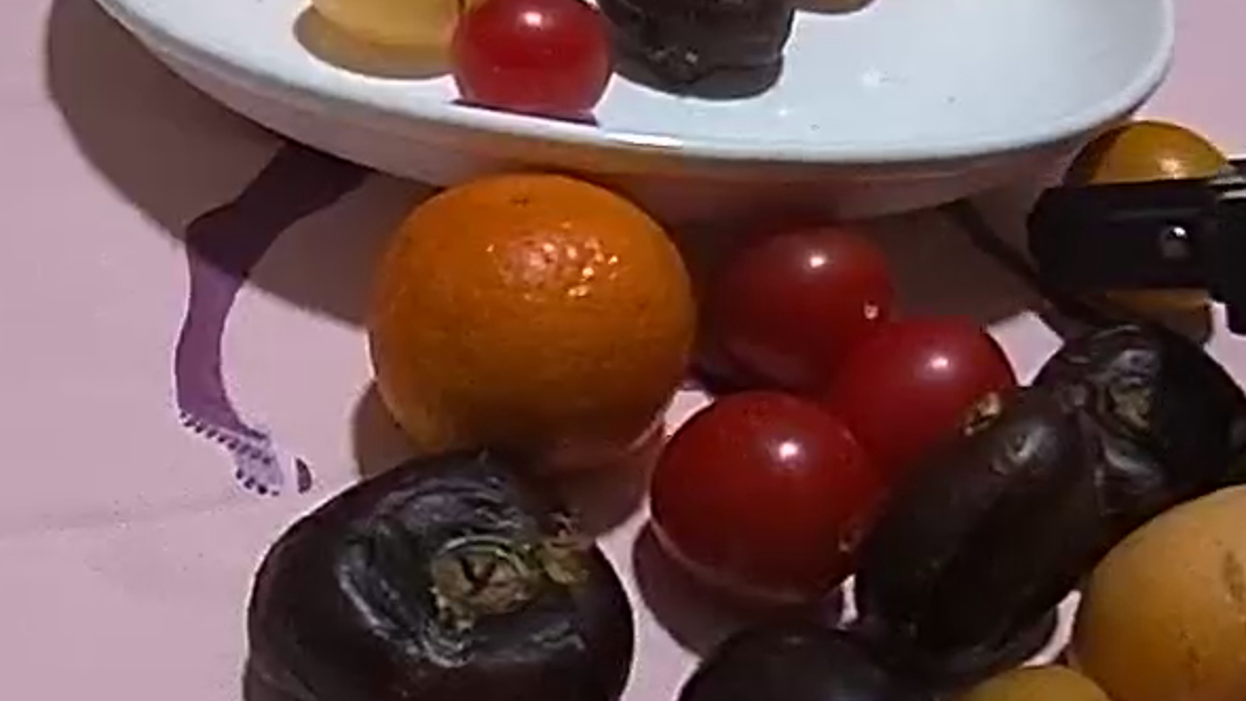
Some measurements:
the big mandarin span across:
45 millimeters.
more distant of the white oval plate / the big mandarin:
The white oval plate.
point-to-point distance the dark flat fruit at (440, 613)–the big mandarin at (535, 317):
41 millimeters.
